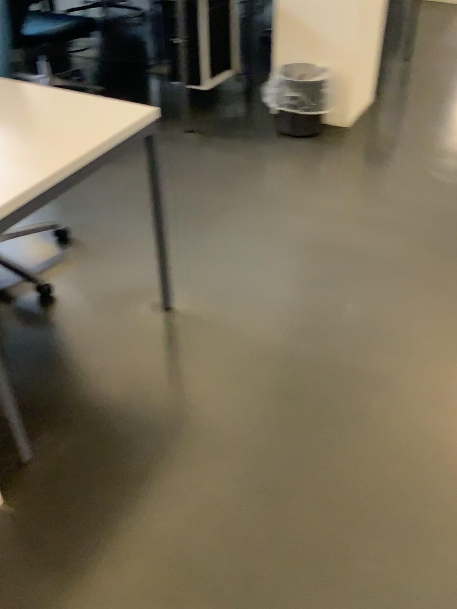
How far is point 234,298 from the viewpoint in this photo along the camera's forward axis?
234 cm

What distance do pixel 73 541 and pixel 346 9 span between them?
286cm

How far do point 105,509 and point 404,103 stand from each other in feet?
10.6

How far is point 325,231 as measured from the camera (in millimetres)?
2704

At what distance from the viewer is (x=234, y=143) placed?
3427 millimetres

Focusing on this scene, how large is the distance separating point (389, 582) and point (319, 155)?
92.5 inches

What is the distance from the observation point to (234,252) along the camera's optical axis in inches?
102

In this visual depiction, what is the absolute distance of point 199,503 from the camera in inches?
64.2

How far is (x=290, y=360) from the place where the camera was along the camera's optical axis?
2.06 m

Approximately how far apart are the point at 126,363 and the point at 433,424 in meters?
0.98

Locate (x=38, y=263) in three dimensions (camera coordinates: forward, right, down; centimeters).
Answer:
(250, -75, -16)

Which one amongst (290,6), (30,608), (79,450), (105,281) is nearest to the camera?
(30,608)

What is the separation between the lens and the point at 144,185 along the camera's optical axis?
10.1ft

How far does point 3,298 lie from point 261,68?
2.55 metres

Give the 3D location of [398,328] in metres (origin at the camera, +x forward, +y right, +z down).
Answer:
(2.19, 0.60, 0.08)

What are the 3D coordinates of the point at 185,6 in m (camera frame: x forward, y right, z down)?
(3.40, -0.23, -1.61)

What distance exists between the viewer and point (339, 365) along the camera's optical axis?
2.04m

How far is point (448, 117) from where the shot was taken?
3.70m

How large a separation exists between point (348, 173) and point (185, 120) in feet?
3.65

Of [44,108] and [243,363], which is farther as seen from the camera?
[243,363]

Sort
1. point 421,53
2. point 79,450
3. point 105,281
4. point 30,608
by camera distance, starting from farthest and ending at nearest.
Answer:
point 421,53 → point 105,281 → point 79,450 → point 30,608

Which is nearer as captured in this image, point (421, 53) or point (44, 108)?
point (44, 108)
